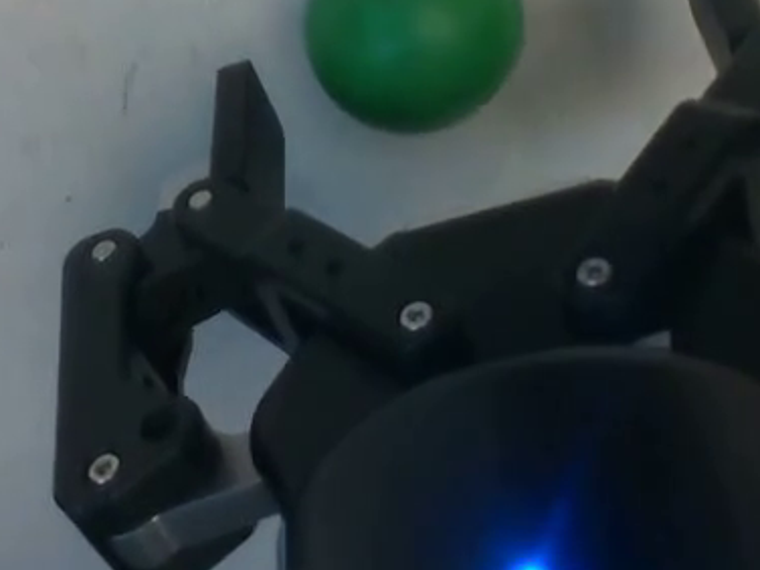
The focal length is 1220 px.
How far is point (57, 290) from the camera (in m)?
0.31
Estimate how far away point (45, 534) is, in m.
0.38
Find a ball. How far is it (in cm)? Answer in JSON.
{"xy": [413, 19], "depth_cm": 22.8}
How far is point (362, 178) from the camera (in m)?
0.30
